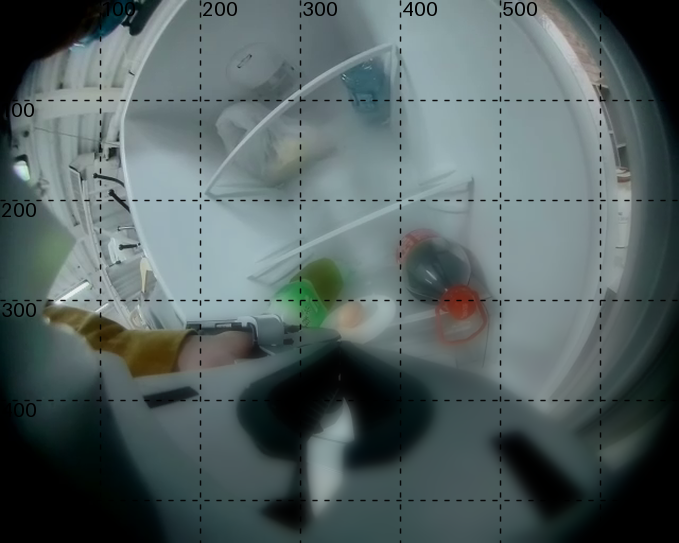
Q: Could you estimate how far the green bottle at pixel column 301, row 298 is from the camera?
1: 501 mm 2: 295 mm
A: 2: 295 mm
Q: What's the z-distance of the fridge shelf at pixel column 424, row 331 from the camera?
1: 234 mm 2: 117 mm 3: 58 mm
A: 1: 234 mm
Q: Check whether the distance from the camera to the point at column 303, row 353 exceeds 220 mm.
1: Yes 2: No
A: 2: No
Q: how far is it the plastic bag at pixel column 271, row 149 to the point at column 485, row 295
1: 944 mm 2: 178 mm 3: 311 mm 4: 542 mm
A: 4: 542 mm
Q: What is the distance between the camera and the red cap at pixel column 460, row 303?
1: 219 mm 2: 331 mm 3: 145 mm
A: 3: 145 mm
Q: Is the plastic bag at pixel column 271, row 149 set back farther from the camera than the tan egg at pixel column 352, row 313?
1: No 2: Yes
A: 2: Yes
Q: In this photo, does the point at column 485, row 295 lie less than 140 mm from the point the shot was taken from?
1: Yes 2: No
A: 2: No
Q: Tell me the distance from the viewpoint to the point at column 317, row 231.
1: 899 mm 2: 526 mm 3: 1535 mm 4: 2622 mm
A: 2: 526 mm
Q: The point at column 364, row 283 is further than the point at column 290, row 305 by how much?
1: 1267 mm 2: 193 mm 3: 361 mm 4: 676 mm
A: 2: 193 mm
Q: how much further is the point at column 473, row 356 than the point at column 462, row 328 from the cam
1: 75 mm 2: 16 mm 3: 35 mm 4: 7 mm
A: 3: 35 mm
